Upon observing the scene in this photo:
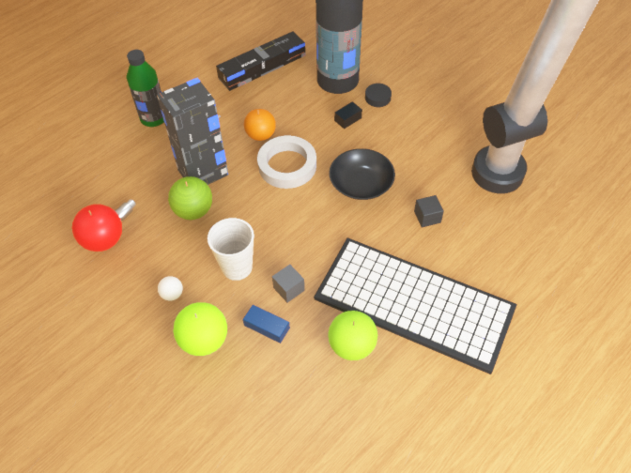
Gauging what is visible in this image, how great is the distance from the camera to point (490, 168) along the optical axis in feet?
3.947

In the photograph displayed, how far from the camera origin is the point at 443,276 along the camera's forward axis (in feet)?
3.624

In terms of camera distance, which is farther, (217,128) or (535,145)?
(535,145)

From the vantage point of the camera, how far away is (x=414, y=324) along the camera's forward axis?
1052 millimetres

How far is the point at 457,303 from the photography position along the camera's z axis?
107.2cm

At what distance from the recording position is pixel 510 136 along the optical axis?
1096mm

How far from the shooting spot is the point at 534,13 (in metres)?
1.511

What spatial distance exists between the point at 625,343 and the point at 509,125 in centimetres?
39.1

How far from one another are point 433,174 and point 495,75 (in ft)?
1.012

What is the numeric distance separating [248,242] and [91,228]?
0.849 feet

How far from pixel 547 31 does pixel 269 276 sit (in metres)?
0.568

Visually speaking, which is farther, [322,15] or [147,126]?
[147,126]

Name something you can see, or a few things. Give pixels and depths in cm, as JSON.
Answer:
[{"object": "block", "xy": [266, 324], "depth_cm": 104.8}, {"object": "keyboard", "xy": [418, 304], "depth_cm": 107.3}, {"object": "bottle", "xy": [144, 89], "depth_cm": 124.5}, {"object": "plug", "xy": [125, 209], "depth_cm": 118.4}]

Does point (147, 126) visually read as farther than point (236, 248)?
Yes

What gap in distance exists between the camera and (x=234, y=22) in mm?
1507

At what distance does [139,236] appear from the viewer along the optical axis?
117.5cm

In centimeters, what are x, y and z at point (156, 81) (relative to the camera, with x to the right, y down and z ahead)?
(-29.9, -29.1, 125.5)

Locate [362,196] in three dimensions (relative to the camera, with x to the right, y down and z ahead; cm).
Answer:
(8.6, -7.2, 121.1)
